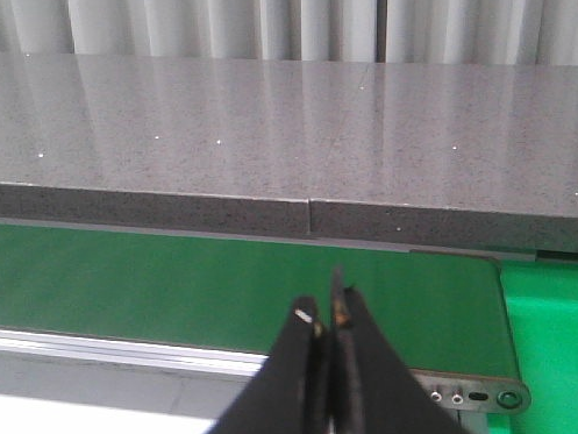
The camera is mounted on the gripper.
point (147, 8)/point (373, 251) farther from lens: Point (147, 8).
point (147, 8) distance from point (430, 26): 58.5 cm.
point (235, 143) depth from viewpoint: 72.8 cm.
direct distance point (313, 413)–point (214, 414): 40.9 cm.
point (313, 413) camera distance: 8.2 cm.
